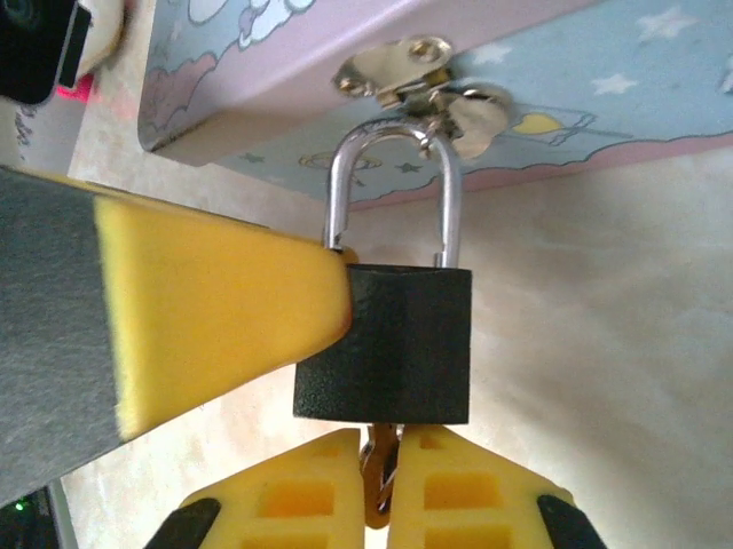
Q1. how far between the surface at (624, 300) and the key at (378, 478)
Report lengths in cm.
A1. 7.1

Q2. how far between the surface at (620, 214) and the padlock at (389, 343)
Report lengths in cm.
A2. 6.7

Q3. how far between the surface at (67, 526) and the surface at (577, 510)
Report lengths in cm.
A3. 40.5

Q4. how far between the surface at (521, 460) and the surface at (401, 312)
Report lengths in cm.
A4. 6.1

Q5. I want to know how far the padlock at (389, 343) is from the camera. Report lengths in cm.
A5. 8.2

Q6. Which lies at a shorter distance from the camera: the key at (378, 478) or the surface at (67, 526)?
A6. key at (378, 478)

